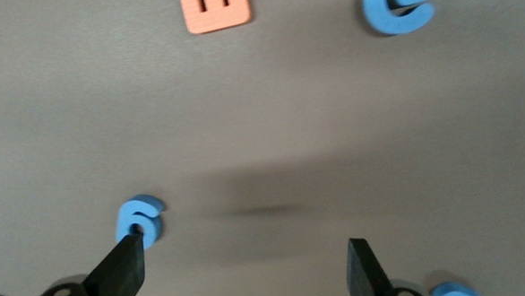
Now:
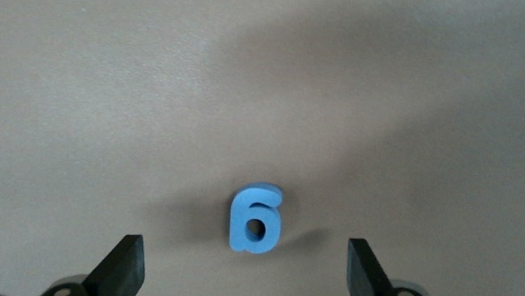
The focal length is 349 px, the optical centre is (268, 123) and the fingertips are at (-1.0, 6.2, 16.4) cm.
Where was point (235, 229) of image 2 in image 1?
[121, 229]
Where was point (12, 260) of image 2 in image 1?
out of view
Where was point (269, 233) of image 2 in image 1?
[146, 236]
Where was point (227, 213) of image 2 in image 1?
[119, 214]
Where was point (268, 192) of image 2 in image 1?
[148, 205]
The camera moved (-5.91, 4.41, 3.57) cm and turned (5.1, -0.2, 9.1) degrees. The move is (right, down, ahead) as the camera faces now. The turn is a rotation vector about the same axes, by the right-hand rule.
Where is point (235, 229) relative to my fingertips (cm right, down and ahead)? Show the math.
In image 1: (121, 229)
Lens distortion: small
With the camera's turn undone = (121, 229) rotated by (-5.1, 0.2, -9.1) degrees = (139, 287)
Parallax in x = 139 - 235 = -96 px
Pixels from centre = 139 - 268 = -129 px
Depth = (focal length · move right - pixels from centre · move ahead) / parallax = (349 · (-5.91) - (-129) · 3.57) / (-96) = (-2062.59 - (-460.53)) / (-96) = -1602.06 / (-96) = 16.7 cm
Right of the camera = (x - centre x) · depth / focal length = (235 - 268) · 16.7 / 349 = -1.6 cm
Down from the camera = (y - centre y) · depth / focal length = (229 - 123) · 16.7 / 349 = 5.1 cm
From the fingertips = (right, down, depth) - fingertips = (-1.6, 5.1, 16.7) - (-1.0, 6.2, 16.4) = (-0.6, -1.1, 0.3) cm
Between the fingers? maybe
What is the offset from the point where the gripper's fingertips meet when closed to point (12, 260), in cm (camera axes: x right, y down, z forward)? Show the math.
In image 1: out of view, so can't triangulate
Estimated depth ≈ 18.3 cm
Right of the camera ≈ -13.6 cm
Down from the camera ≈ 7.3 cm
From the fingertips = (right, down, depth) - fingertips = (-13.6, 7.3, 18.3) - (-1.0, 6.2, 16.4) = (-12.6, 1.1, 1.9) cm
Between the fingers? no
